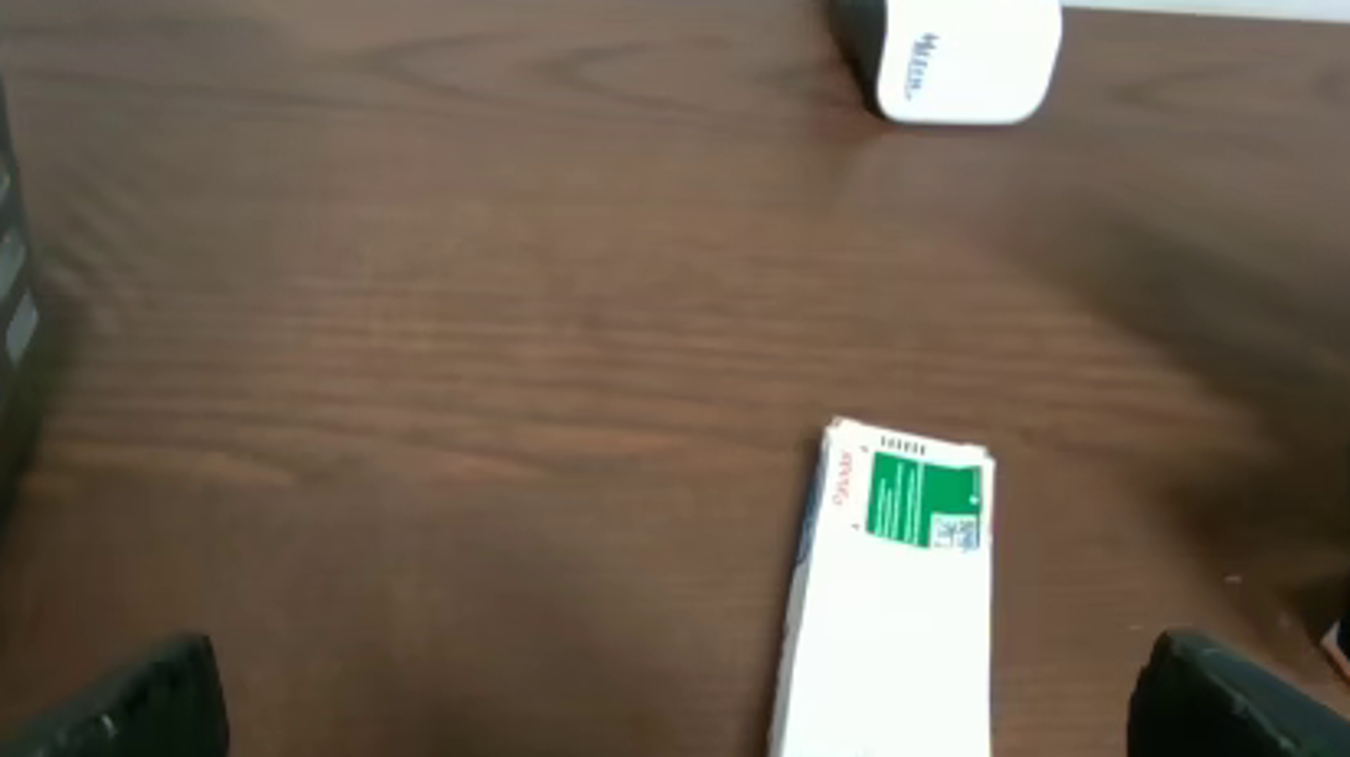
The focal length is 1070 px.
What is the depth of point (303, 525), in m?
0.31
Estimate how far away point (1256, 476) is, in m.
0.37
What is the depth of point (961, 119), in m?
0.52
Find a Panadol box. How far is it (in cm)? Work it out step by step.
Location: (883, 657)
Endpoints: (783, 643), (990, 675)
Apparent span = √((990 - 783)² + (675 - 643)²) = 209 px
Actual span ≈ 5.4 cm
Depth = focal length · actual span / apparent span = 1070 · 5.4 / 209 = 27.6 cm
